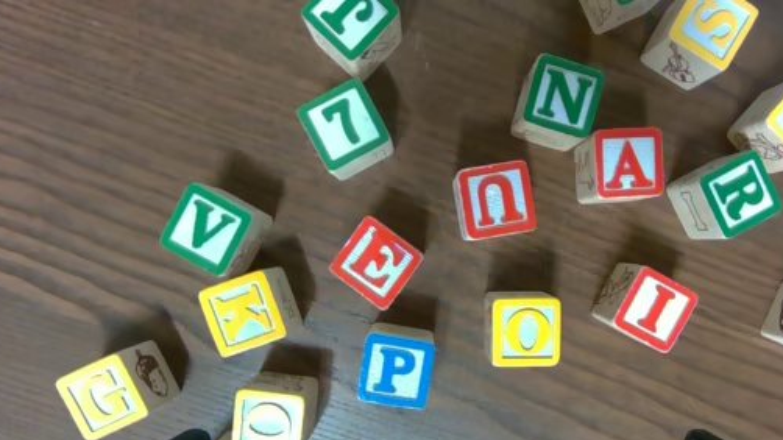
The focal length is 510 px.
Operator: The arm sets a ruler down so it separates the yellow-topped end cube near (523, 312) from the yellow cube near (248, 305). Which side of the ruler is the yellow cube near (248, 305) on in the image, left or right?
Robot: left
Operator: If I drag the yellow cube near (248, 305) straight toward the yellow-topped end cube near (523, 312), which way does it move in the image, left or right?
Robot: right
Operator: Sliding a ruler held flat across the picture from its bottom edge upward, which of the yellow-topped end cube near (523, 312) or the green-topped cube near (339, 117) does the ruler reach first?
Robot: the yellow-topped end cube
